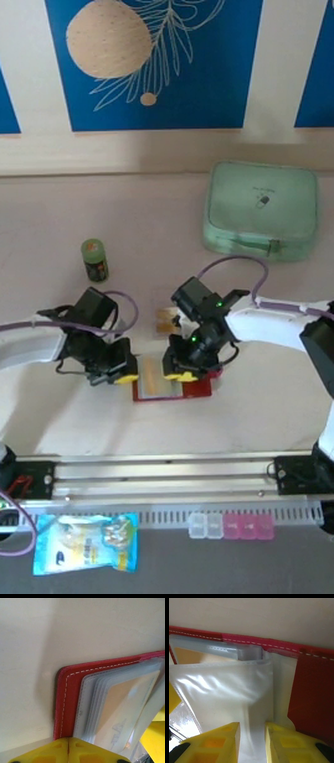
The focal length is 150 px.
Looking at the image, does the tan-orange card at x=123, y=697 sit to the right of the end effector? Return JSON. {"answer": true}
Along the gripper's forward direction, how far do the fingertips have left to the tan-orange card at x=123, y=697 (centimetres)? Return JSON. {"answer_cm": 1.0}
